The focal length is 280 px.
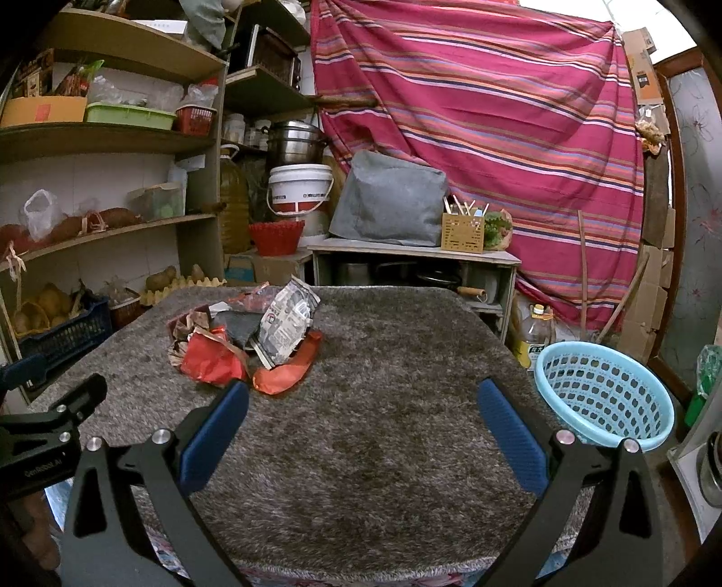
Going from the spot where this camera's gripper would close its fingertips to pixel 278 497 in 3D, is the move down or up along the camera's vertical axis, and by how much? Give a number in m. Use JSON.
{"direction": "down", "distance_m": 0.118}

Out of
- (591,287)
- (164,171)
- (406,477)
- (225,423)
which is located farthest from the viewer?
(591,287)

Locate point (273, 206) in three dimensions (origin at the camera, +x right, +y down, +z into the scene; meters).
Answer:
(-0.404, -0.413, 1.175)

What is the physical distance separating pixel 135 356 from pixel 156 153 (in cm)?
89.1

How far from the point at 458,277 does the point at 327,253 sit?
0.51 m

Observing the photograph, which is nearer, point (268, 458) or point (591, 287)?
point (268, 458)

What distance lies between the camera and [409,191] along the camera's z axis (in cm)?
95.4

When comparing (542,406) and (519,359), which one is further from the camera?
(519,359)

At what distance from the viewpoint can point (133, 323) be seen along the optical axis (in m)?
0.44

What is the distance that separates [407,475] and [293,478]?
0.09m

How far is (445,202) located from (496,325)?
1.640 feet

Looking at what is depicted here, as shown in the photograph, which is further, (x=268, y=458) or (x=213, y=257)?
(x=213, y=257)

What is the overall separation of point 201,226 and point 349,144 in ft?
2.66

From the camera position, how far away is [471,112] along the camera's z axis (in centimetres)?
102.6

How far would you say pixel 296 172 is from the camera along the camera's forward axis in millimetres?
1084

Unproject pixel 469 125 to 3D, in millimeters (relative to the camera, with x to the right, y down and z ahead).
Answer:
(510, -807, 1059)

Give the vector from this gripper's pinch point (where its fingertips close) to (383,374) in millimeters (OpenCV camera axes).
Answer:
(25, 60, 208)

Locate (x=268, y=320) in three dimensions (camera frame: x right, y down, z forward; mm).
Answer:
(-135, 34, 385)

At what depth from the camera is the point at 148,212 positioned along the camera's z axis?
0.67 metres

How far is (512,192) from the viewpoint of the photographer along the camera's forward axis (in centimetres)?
110.4

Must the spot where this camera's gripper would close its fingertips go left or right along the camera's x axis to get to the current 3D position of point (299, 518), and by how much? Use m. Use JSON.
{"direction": "left", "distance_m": 0.046}

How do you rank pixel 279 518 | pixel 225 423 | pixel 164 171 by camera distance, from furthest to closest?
1. pixel 164 171
2. pixel 279 518
3. pixel 225 423

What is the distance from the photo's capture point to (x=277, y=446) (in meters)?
0.22

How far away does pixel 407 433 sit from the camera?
0.24 m

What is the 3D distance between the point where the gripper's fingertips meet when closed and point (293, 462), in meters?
0.14

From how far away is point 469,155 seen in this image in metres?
1.10

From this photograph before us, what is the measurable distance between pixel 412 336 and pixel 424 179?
0.72 meters
